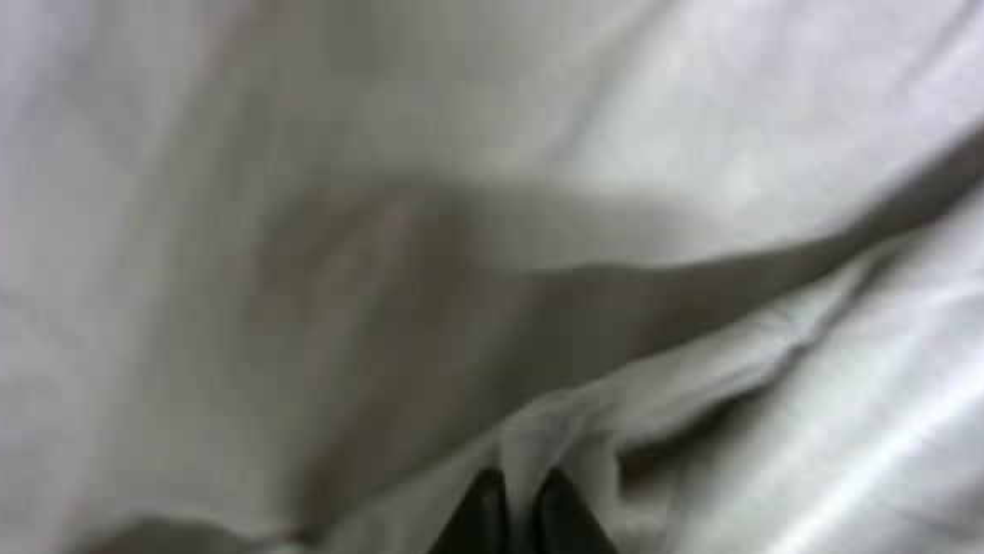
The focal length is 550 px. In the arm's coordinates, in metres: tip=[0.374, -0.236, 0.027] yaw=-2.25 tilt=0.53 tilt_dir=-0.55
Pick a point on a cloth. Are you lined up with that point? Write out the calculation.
Cloth: at (412, 240)
Going straight down, the gripper lands at: (528, 458)
Error right in the image ≈ -0.027 m
Error up in the image ≈ 0.050 m
Image right, in the arm's axes = (cos(yaw), sin(yaw)) = (cos(-2.25), sin(-2.25)) = (-0.628, -0.778)
Image up, in the arm's axes = (-sin(yaw), cos(yaw)) = (0.778, -0.628)
Move = error right × image right + error up × image up = -0.027 × (-0.628, -0.778) + 0.050 × (0.778, -0.628) = (0.056, -0.010) m
Goal = tip + move = (0.374, -0.236) + (0.056, -0.010) = (0.430, -0.246) m
Length of the move = √(0.056² + (-0.010)²) = 0.057 m
Lined up (within 0.02 m)? 0.057 ≥ 0.02, so no
